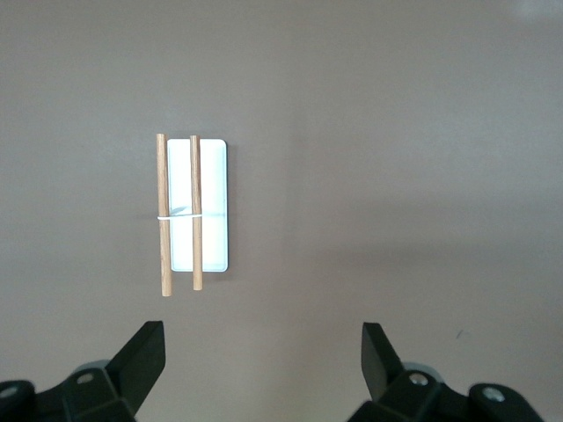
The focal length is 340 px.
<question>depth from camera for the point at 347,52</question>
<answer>592 millimeters</answer>
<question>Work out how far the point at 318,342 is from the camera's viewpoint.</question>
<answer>656 millimeters</answer>
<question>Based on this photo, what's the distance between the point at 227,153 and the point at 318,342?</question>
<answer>396 millimeters</answer>
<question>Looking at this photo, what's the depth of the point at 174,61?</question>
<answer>594 millimeters</answer>
